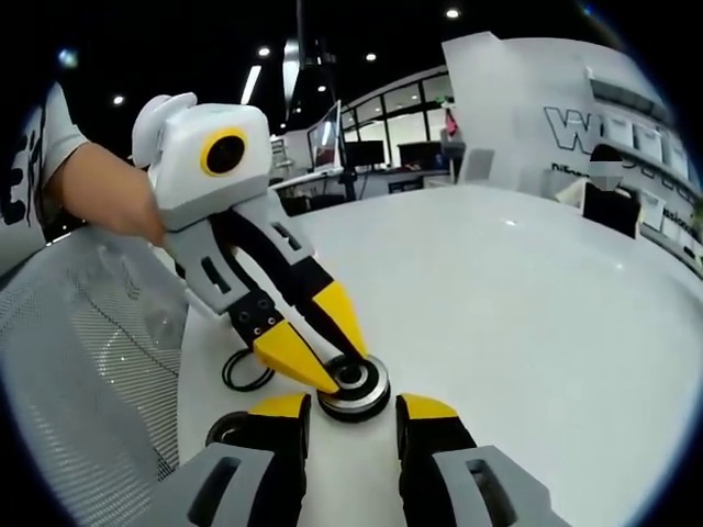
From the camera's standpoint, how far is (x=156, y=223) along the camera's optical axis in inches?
4.17

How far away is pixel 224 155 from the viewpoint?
9.7 cm

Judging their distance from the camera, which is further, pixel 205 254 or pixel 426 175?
pixel 426 175

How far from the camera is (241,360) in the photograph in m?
0.164

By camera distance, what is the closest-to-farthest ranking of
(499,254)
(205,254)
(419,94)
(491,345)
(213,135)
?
1. (213,135)
2. (205,254)
3. (491,345)
4. (499,254)
5. (419,94)

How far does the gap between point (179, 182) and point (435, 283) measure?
0.761 feet

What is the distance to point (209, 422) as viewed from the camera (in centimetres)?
11.1

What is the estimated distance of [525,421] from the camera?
8.7 centimetres

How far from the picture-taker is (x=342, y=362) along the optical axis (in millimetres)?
130

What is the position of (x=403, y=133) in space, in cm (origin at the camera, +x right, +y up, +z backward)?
(82.5, 240.6, -323.0)

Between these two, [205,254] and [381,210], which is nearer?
[205,254]

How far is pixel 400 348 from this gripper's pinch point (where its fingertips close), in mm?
47

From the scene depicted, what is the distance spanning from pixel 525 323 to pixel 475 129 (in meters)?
2.565

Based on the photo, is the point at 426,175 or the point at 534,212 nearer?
the point at 534,212

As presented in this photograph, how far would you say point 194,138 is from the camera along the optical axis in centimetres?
7.9

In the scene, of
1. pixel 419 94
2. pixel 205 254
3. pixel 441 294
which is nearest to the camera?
pixel 205 254

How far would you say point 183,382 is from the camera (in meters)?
0.140

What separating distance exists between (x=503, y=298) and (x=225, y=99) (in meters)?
4.176

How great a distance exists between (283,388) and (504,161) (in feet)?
8.338

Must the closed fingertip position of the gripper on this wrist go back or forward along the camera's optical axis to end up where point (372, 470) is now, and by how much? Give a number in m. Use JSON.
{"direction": "back", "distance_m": 0.040}

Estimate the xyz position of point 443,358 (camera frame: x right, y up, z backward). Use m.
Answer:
(0.061, -0.054, -0.145)

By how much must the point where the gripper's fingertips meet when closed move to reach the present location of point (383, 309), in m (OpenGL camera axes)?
(0.023, 0.035, -0.079)

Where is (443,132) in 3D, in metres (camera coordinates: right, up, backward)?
(0.962, 1.579, -2.001)

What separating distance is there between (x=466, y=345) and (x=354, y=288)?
0.421 ft

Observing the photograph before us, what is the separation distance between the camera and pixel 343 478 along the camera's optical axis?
8.3cm

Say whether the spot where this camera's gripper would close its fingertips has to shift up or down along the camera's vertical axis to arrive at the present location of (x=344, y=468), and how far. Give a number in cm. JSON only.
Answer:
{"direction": "down", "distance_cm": 3.3}

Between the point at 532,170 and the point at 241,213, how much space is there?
245.0 centimetres
